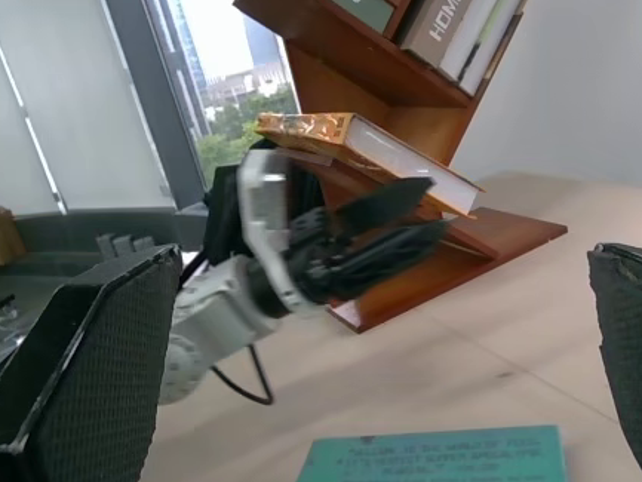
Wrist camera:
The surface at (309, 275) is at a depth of 400 millimetres.
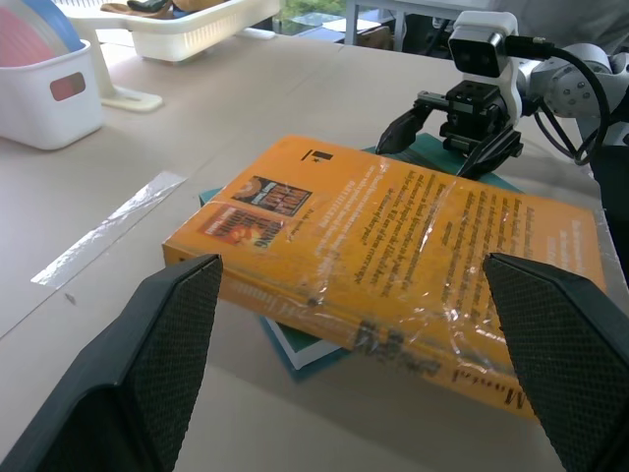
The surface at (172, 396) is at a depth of 69 millimetres.
